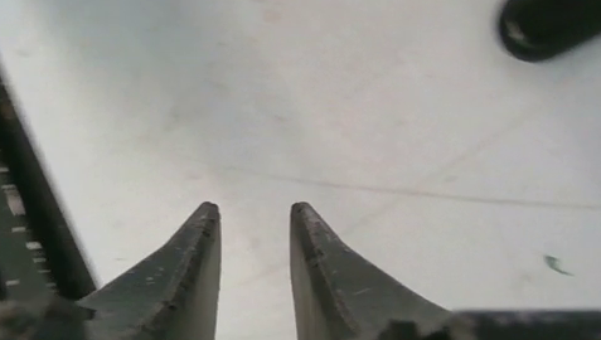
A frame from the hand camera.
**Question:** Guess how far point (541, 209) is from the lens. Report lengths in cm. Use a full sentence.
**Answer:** In camera coordinates, point (541, 209) has a depth of 28.2 cm.

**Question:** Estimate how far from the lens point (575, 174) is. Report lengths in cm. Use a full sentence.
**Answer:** Looking through the camera, point (575, 174) is about 27.8 cm away.

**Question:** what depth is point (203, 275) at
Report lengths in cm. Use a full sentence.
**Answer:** The distance from the camera to point (203, 275) is 11.0 cm.

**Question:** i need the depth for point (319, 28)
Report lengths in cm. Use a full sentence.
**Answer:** The depth of point (319, 28) is 31.5 cm.

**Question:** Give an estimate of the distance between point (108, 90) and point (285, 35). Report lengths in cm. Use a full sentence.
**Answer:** distance from point (108, 90) to point (285, 35) is roughly 12.9 cm

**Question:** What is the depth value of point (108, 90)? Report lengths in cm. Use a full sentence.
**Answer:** Point (108, 90) has a depth from the camera of 35.7 cm.

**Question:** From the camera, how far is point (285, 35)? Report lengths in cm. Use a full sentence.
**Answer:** Seen from the camera, point (285, 35) lies at a depth of 32.0 cm.

